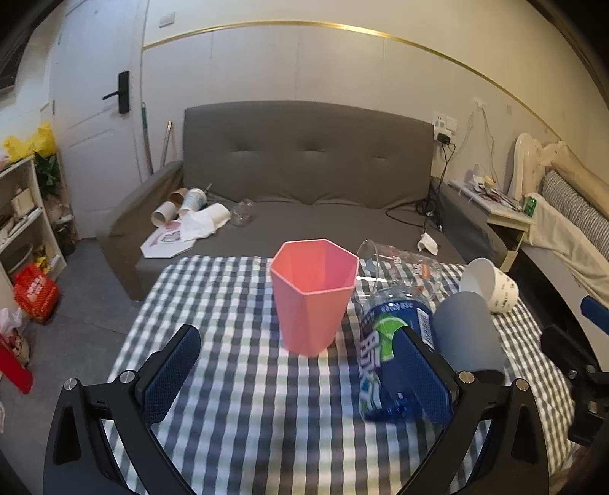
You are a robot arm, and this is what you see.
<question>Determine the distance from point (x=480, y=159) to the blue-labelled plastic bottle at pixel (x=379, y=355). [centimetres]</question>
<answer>146.9 centimetres</answer>
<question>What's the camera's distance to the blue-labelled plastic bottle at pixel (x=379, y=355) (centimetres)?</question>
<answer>15.3 centimetres</answer>
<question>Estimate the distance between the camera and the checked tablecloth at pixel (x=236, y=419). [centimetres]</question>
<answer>15.4 centimetres</answer>
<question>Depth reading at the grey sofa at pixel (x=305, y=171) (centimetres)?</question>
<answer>94.3 centimetres</answer>
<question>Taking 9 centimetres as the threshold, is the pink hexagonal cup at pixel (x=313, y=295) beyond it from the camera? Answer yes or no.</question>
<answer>yes</answer>
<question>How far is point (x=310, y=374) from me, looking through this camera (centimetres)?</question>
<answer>19.5 centimetres</answer>
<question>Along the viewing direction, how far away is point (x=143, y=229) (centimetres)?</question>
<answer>71.4 centimetres</answer>
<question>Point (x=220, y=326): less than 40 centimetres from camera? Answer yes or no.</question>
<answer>yes</answer>
